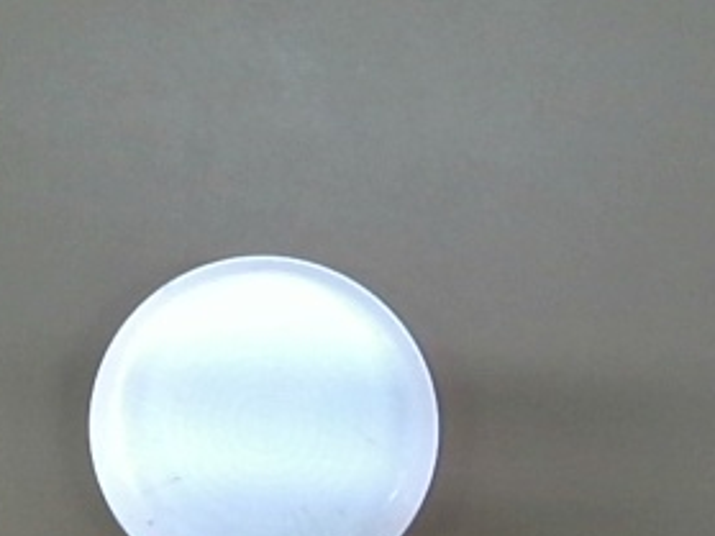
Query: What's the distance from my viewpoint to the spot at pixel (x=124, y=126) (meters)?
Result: 0.528 meters.
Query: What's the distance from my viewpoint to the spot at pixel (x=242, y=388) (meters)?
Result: 0.531 meters.
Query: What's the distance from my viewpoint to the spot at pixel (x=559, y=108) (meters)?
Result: 0.534 meters.
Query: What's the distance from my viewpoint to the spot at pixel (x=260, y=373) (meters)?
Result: 0.531 meters.
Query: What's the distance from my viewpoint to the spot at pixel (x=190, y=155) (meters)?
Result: 0.530 meters.
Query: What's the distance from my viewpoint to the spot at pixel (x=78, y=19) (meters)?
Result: 0.525 meters.
